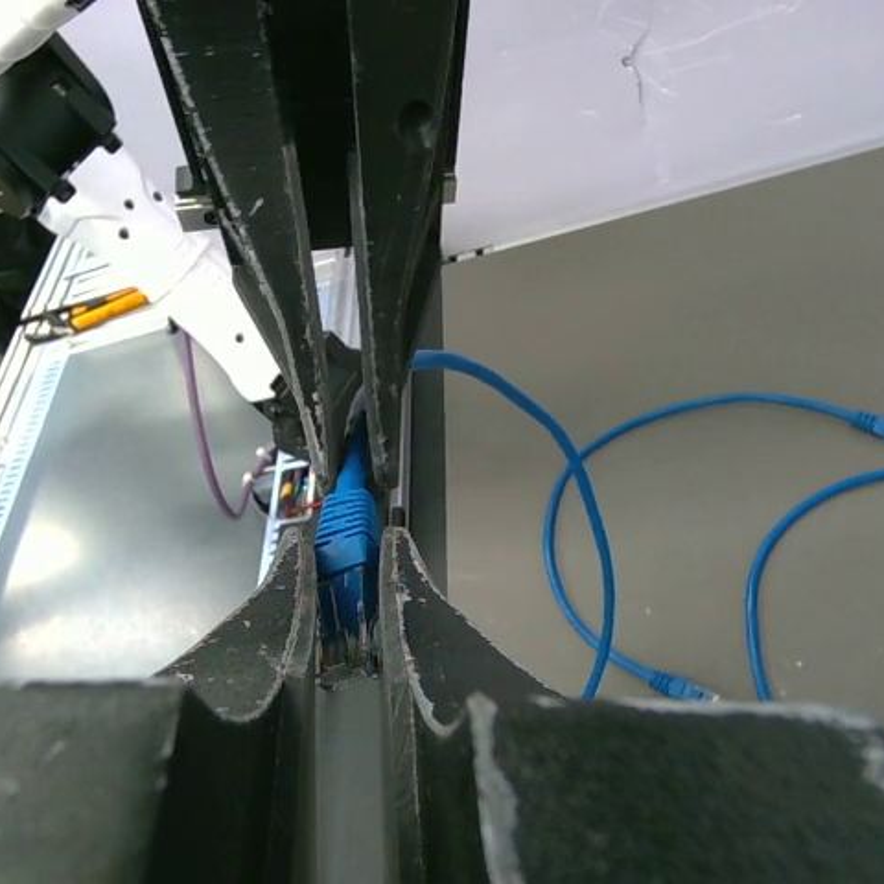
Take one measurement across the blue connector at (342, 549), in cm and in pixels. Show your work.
Real size: about 1.2 cm
Edges: (315, 549), (378, 549)
Apparent size = 378 - 315 = 63 px
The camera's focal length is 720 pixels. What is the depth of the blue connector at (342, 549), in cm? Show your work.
Distance from the camera = focal length * real size / apparent size = 720 * 1.2 / 63 = 13.7 cm
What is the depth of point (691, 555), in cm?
50.2
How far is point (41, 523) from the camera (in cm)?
77.9
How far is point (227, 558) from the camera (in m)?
0.66
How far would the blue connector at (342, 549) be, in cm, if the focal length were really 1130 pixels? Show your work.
Distance from the camera = focal length * real size / apparent size = 1130 * 1.2 / 63 = 21.5 cm
